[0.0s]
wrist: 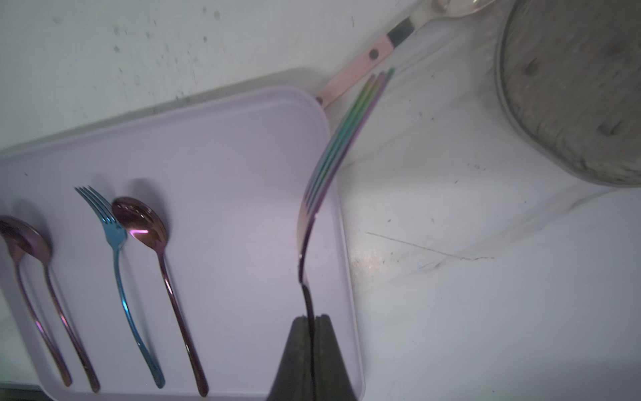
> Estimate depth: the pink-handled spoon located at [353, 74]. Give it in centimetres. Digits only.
16.3
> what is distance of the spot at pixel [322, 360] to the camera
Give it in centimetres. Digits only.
6.9
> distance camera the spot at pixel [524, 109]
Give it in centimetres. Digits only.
14.8
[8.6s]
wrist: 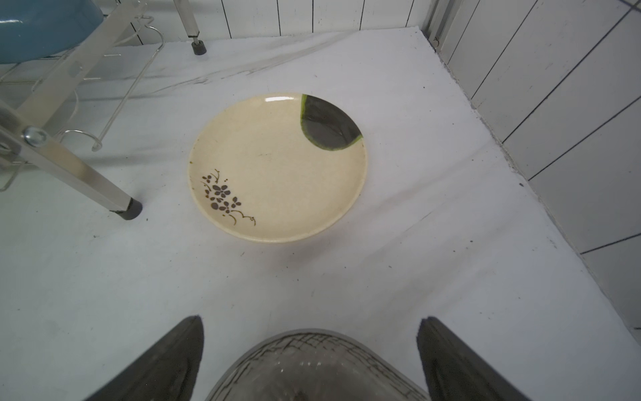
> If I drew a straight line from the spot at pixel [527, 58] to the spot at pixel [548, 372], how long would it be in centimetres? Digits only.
28.0
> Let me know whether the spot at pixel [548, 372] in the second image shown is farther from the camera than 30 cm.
no
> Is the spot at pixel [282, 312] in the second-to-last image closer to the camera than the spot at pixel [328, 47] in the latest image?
yes
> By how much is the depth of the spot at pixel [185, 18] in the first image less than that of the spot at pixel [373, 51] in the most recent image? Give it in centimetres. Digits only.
15.3
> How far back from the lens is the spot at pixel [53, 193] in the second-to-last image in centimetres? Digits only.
21.6
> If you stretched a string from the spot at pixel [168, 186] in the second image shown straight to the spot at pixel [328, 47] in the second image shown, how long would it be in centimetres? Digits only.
28.3
